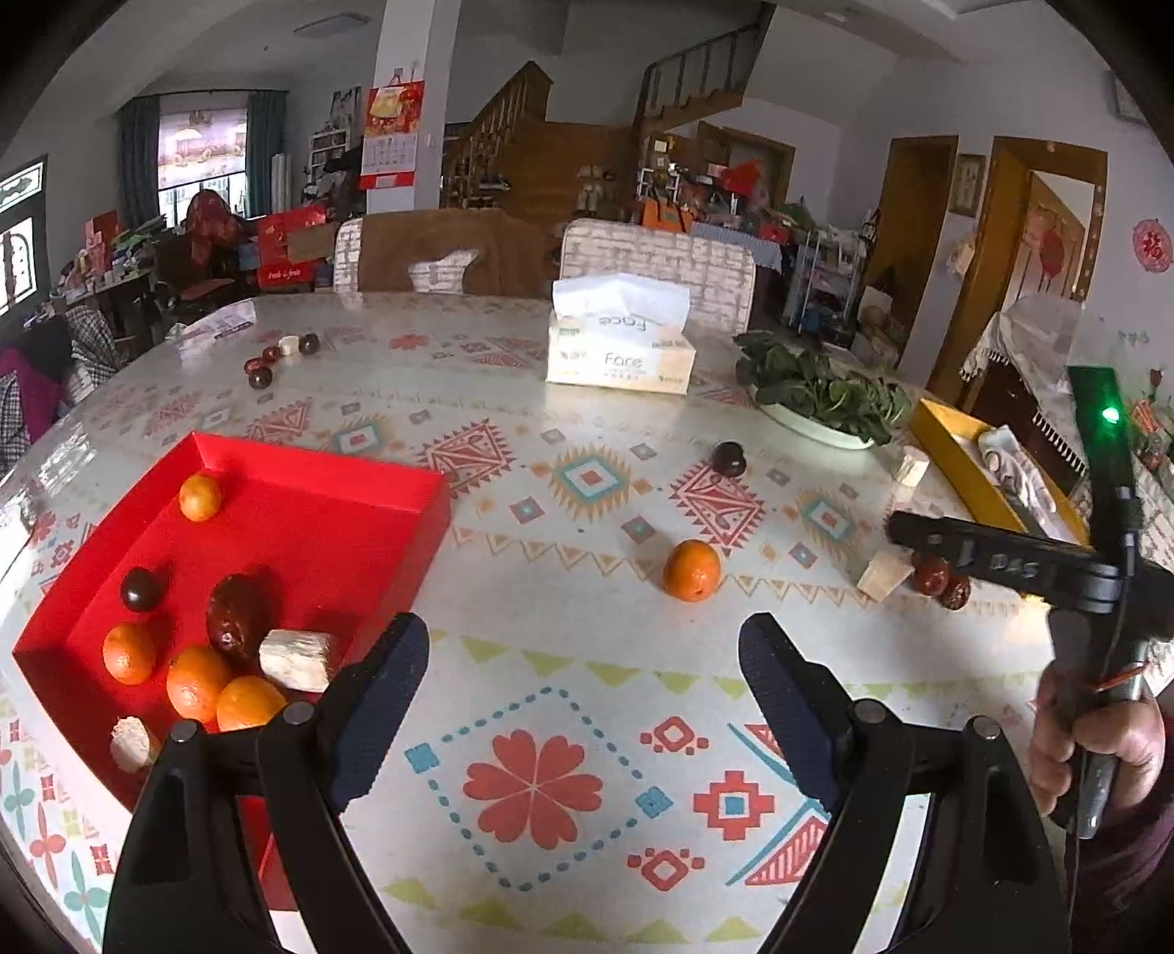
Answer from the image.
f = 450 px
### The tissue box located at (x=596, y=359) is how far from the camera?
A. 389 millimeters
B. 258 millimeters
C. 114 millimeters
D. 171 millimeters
A

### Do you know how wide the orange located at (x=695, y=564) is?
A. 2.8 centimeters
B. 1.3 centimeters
A

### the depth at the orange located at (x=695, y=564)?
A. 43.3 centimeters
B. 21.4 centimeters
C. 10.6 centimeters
B

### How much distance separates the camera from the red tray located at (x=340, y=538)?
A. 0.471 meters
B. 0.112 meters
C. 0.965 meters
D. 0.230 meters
D

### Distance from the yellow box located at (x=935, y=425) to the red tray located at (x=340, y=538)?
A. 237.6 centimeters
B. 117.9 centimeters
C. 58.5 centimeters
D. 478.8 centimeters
C

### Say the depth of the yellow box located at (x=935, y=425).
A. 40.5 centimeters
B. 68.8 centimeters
A

